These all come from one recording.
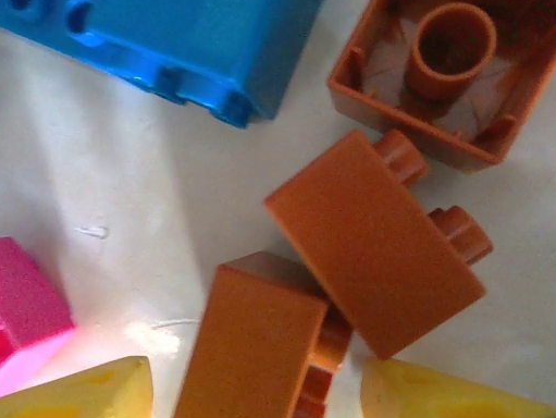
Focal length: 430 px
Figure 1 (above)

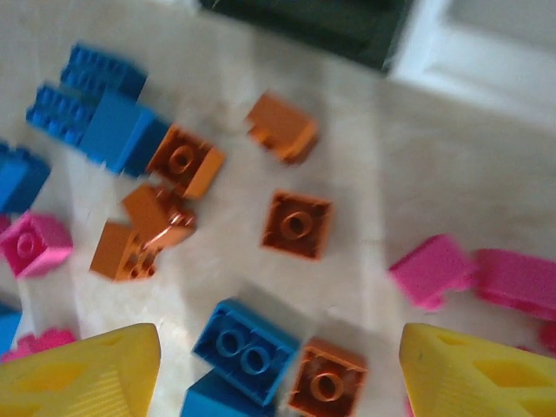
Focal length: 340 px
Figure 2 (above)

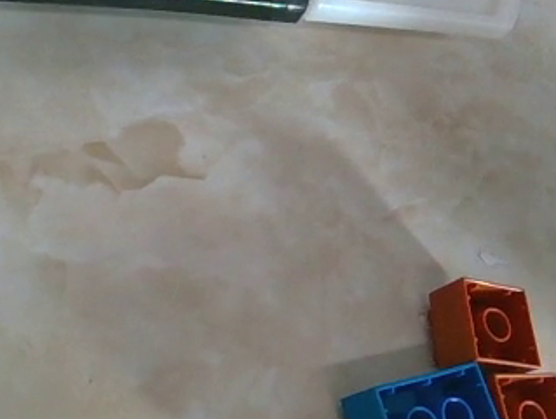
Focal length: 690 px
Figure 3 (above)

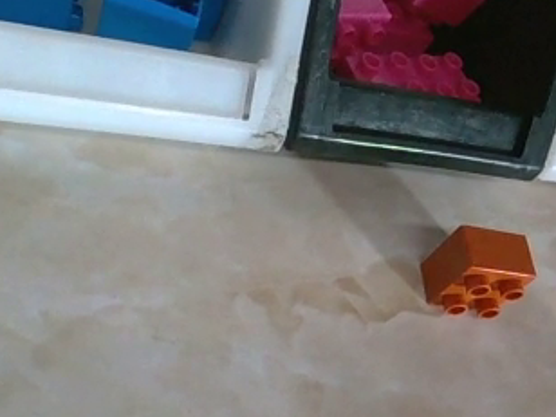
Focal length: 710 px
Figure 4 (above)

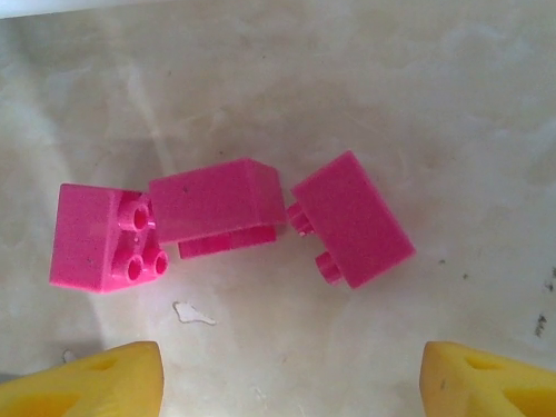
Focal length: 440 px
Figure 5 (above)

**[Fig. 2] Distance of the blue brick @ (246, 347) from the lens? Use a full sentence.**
The distance from the camera to the blue brick @ (246, 347) is 7.1 inches.

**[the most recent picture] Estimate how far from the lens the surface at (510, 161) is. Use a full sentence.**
The photo places the surface at (510, 161) at a depth of 5.2 inches.

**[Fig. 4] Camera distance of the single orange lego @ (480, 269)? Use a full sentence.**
The camera's distance to the single orange lego @ (480, 269) comes out to 10.2 inches.

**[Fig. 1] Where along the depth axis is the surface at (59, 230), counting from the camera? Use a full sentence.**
Judging by eye, the surface at (59, 230) is 4.5 inches from the camera.

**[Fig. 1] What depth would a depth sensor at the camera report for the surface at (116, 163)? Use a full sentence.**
Along the camera's viewing axis, the surface at (116, 163) is 4.3 inches out.

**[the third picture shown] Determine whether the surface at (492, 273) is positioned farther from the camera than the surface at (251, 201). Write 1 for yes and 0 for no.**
1

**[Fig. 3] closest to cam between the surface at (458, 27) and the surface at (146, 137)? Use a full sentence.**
Comparing the surface at (458, 27) with the surface at (146, 137), the nearer to the camera is the surface at (146, 137).

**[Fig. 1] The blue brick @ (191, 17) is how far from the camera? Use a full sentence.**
The distance from the camera to the blue brick @ (191, 17) is 2.9 inches.

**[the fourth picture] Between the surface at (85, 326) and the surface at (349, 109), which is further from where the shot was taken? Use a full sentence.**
Checking the surface at (349, 109) against the surface at (85, 326), the farther from the camera turns out to be the surface at (349, 109).

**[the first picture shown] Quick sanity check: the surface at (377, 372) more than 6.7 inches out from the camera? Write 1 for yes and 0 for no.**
0

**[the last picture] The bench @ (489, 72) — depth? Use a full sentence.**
The camera is separated from the bench @ (489, 72) by 5.3 inches.

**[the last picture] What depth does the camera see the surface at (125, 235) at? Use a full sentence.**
The surface at (125, 235) appears at a camera distance of 5.5 inches.

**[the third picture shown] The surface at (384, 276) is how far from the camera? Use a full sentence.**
In camera coordinates, the surface at (384, 276) has a depth of 10.9 inches.

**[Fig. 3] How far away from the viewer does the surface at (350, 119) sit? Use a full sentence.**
The depth of the surface at (350, 119) is 12.1 inches.

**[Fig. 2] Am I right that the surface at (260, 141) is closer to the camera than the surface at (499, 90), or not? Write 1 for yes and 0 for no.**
0

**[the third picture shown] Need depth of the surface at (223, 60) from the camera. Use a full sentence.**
The surface at (223, 60) appears at a camera distance of 11.2 inches.

